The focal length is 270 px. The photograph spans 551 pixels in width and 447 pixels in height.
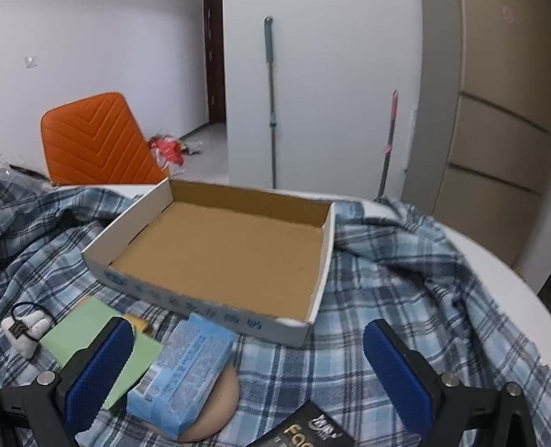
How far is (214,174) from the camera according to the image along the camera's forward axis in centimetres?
240.0

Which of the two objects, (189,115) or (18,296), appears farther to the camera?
(189,115)

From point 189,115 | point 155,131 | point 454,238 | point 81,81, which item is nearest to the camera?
point 454,238

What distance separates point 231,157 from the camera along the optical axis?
1448 mm

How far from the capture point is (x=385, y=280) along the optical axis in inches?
11.35

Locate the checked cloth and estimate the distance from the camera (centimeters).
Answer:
(403, 300), 26.3 centimeters

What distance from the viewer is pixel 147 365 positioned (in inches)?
6.29

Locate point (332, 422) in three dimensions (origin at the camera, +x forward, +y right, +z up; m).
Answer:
(0.140, 0.041, -0.127)

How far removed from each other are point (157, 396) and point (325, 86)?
132.6 centimetres

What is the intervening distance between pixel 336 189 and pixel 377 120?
438mm

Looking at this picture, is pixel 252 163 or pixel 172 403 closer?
pixel 172 403

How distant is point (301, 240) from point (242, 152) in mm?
1182

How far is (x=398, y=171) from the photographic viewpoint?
1.314m

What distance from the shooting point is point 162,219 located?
35.7 cm

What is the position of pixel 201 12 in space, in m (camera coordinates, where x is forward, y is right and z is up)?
(3.028, -0.969, 3.154)

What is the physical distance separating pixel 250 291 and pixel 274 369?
0.087 metres

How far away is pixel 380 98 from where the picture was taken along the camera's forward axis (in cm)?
114.3

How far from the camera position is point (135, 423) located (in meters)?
0.138
